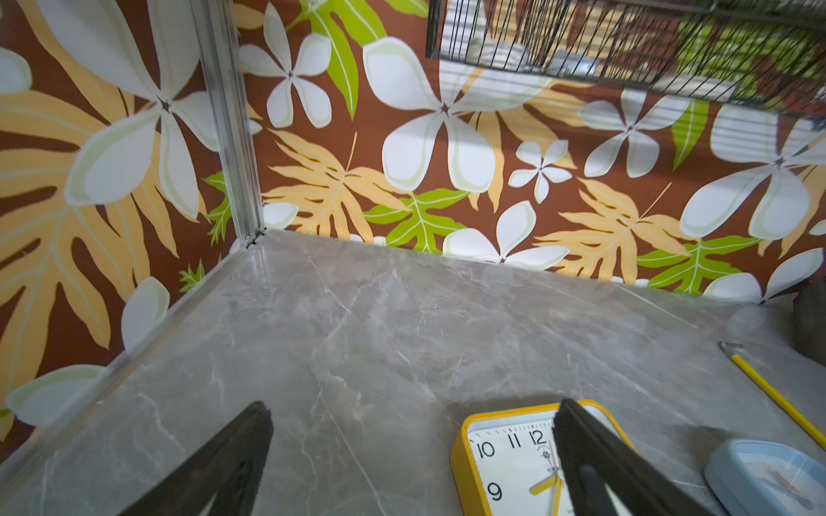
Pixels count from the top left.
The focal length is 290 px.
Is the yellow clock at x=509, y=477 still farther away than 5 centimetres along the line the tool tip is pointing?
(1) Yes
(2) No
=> 1
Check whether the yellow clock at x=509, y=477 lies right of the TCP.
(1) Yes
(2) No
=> 1
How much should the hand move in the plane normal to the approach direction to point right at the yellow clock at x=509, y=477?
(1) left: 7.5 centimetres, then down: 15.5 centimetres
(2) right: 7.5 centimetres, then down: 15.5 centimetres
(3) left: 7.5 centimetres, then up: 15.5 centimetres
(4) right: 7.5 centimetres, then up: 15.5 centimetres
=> 2
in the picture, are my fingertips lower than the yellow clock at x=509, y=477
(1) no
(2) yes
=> 1
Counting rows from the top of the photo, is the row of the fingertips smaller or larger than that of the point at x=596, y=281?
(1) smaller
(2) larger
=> 2
